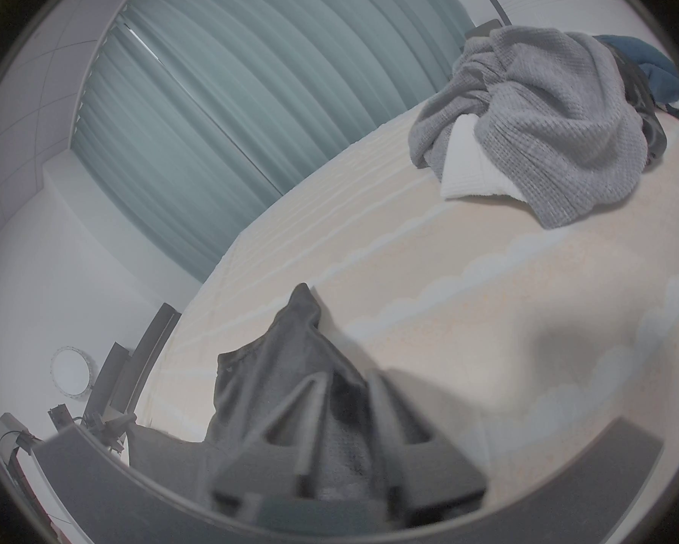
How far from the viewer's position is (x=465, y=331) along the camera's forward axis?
81 millimetres

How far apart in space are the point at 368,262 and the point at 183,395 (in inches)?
14.15

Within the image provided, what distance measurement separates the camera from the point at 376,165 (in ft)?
1.138

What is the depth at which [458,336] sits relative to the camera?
0.082 m

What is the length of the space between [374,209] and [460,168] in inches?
4.35

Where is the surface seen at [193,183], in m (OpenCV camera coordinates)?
(-1.189, -0.709, 1.283)

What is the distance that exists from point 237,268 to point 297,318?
463mm

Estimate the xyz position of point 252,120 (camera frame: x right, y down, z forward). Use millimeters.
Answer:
(-559, -963, 1002)

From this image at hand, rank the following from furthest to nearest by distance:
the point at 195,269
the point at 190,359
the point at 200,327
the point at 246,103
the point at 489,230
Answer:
1. the point at 195,269
2. the point at 246,103
3. the point at 200,327
4. the point at 190,359
5. the point at 489,230

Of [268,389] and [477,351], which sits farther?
[268,389]

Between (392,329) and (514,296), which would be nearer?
(514,296)

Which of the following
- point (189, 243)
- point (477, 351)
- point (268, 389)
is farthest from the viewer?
point (189, 243)

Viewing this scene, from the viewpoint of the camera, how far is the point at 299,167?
1184 millimetres

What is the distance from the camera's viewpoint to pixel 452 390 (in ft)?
0.225

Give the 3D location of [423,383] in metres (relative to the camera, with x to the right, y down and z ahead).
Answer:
(0.038, 0.051, 0.078)

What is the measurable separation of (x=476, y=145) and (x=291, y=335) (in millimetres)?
212

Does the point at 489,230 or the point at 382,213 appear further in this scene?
the point at 382,213

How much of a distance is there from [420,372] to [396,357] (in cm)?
1.6

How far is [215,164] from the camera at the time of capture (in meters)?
1.194

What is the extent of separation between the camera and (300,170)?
1.200 metres

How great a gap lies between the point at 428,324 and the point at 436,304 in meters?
0.013

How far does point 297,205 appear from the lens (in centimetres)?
56.4

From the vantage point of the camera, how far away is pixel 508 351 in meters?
0.063
